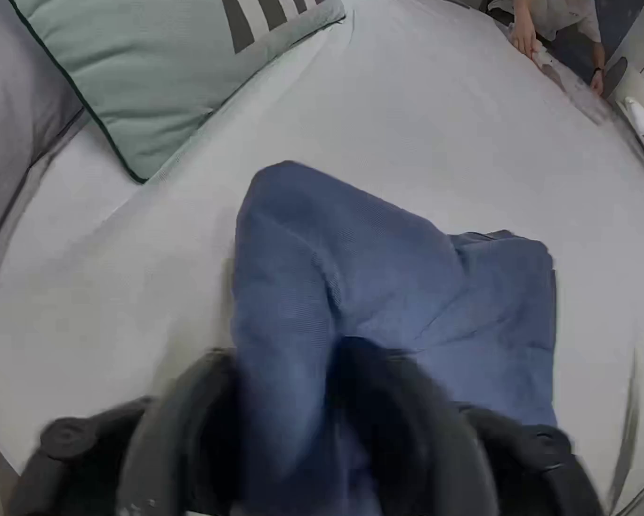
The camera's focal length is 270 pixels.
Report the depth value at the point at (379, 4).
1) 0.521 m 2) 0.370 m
2

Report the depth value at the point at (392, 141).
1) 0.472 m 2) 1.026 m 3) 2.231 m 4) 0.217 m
4

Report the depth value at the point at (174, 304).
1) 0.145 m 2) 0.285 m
1

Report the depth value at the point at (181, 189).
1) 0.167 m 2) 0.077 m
1

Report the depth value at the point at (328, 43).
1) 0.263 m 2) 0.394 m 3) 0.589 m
1

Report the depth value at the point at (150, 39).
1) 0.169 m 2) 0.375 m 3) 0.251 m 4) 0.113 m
4

